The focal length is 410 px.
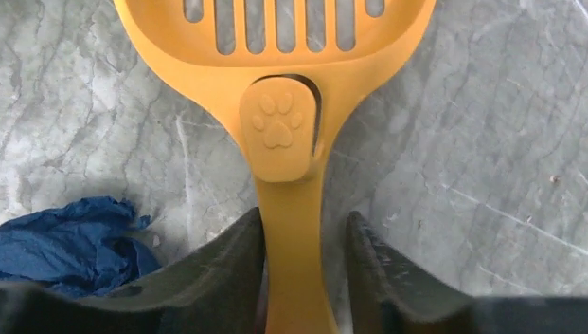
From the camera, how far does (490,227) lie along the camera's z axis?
0.151 meters

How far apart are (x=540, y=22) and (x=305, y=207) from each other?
112 millimetres

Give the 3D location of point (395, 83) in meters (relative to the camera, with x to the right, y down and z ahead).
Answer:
(0.038, -0.031, 0.150)

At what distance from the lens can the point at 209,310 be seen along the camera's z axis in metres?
0.083

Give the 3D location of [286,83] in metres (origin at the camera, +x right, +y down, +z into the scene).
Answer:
(-0.002, -0.021, 0.106)

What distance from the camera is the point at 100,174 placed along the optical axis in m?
0.156

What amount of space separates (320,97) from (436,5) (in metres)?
0.066

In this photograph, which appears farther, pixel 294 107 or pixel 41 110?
pixel 41 110

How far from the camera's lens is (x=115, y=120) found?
15.5 cm

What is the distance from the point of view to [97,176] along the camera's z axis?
157 millimetres

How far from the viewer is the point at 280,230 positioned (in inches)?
5.11

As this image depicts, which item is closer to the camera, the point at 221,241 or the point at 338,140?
the point at 221,241

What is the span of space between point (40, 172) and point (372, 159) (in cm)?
12.4

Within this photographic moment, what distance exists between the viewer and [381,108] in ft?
0.494

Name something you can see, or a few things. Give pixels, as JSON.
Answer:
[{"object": "orange scoop", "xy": [286, 72]}]

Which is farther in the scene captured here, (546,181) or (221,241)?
(546,181)

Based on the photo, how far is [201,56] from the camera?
14.6 cm
